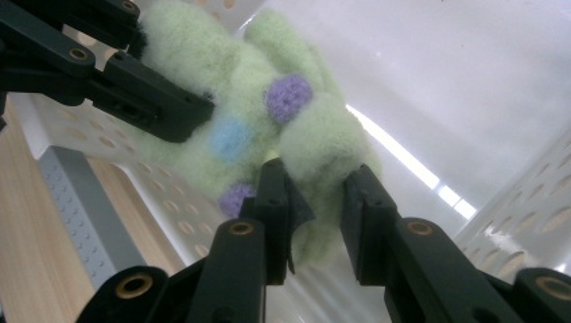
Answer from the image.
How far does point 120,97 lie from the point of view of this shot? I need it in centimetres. 9.2 cm.
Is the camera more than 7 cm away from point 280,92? Yep.
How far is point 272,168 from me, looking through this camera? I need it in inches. 3.5 in.
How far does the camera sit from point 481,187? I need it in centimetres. 13.8 cm.
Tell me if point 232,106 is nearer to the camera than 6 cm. Nope.
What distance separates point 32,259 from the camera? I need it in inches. 8.7 in.
